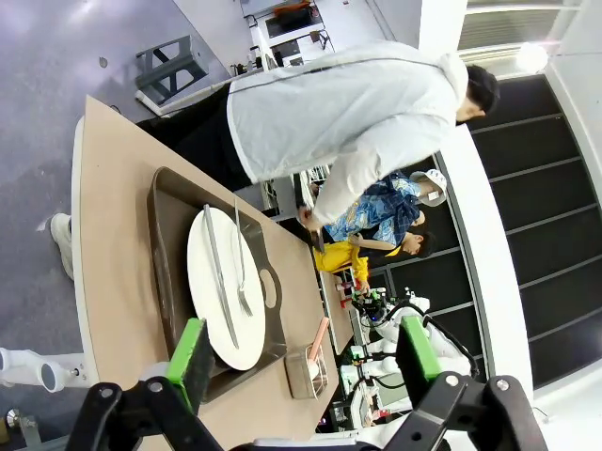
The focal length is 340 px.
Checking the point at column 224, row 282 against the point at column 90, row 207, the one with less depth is the point at column 90, row 207.
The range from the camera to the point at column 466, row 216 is 422.2 centimeters.
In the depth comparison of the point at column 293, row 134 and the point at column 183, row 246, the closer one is the point at column 183, row 246.
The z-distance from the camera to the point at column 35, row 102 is 104.8 centimeters.
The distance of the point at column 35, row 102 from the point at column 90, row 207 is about 128.2 centimeters.
